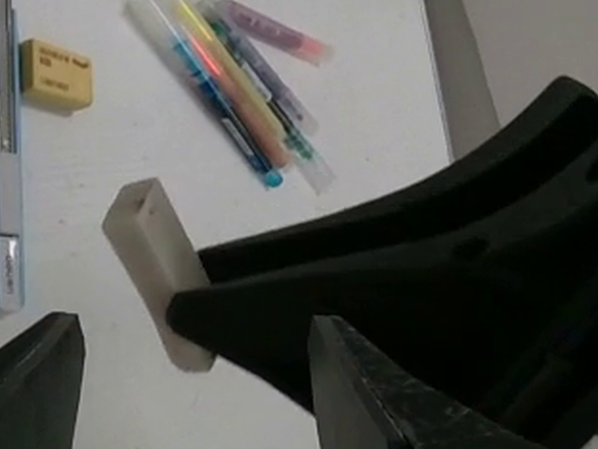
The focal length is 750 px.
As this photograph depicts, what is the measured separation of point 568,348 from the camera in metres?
0.18

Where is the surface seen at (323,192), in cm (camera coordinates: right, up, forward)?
(1.6, 2.2, 50.9)

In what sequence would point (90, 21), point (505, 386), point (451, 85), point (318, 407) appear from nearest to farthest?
point (318, 407) → point (505, 386) → point (90, 21) → point (451, 85)

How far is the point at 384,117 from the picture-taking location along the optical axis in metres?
0.61

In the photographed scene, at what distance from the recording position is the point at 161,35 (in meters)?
0.38

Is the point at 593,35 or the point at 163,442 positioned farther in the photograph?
the point at 593,35

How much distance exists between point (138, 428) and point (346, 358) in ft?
0.80

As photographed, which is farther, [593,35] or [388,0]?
[593,35]

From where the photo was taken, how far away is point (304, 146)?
1.582ft

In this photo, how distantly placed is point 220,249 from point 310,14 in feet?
1.16

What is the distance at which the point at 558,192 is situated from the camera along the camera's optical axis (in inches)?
6.94

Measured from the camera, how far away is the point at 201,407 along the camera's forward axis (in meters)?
0.37

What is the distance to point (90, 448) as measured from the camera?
0.31 m

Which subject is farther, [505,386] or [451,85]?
[451,85]

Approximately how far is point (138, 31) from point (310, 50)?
0.16m

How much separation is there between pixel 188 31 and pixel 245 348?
0.777ft

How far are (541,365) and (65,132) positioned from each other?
224 millimetres

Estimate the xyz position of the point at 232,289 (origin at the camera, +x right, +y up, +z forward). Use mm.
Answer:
(-18, -17, 194)

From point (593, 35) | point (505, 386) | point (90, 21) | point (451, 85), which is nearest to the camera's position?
point (505, 386)

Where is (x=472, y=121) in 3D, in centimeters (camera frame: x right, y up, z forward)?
(17.7, 10.5, 79.3)

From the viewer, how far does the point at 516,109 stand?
77.6cm

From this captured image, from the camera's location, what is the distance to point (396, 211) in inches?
8.16

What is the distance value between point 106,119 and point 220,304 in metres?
0.18
